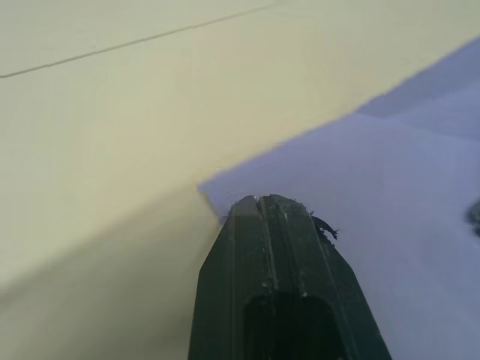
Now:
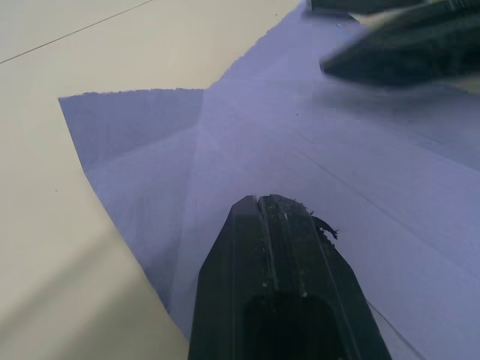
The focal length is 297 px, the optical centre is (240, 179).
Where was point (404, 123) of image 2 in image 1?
out of view
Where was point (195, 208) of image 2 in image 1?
hidden
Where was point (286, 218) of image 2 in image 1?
on the gripper
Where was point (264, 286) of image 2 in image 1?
on the gripper
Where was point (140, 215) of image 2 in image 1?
hidden
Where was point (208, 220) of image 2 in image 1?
hidden
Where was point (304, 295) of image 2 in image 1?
on the gripper
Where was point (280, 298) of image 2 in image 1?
on the gripper
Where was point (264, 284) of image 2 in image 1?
on the gripper
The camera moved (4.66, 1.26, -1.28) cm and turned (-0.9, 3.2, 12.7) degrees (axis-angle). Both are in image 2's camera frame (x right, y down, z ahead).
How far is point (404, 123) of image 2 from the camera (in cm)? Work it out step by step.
Same point in image 1: out of view, so can't triangulate
Depth by eye ≈ 12.1 cm
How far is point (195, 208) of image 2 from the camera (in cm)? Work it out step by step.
Same point in image 1: hidden, so can't triangulate
Depth by eye ≈ 10.3 cm
